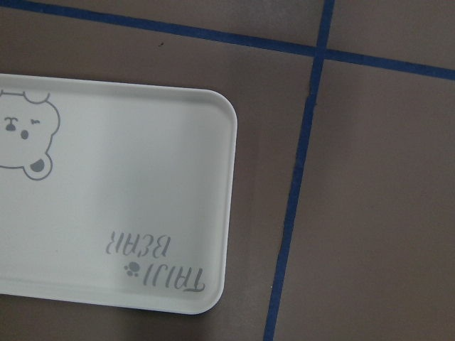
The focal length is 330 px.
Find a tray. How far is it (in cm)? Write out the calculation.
Position in the image: (116, 170)
Opposite edges: (102, 304), (119, 83)
Size in pixels = sqrt((119 - 102)^2 + (304 - 83)^2) = 222 px
True size ≈ 22.8 cm
Depth = focal length * true size / size in pixels = 330 * 22.8 / 222 = 33.9 cm
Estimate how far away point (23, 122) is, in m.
0.341
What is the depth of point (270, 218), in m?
0.336
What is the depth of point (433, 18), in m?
0.324
